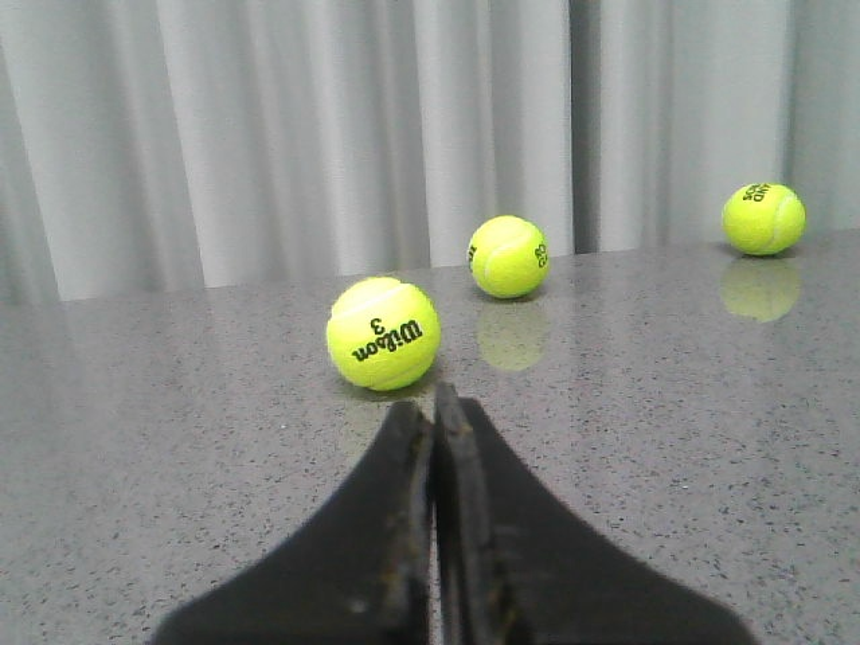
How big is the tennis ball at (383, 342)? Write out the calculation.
Actual span ≈ 6.5 cm
Endpoints: (383, 277), (383, 390)
Span in the image = 390 - 277 = 113 px
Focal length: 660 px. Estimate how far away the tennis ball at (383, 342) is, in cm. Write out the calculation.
Distance from the camera = focal length × actual span / span in the image = 660 × 6.5 / 113 = 38.0 cm
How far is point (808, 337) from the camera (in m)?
0.42
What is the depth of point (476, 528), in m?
0.07
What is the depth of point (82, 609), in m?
0.24
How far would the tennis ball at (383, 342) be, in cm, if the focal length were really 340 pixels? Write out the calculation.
Distance from the camera = focal length × actual span / span in the image = 340 × 6.5 / 113 = 19.6 cm
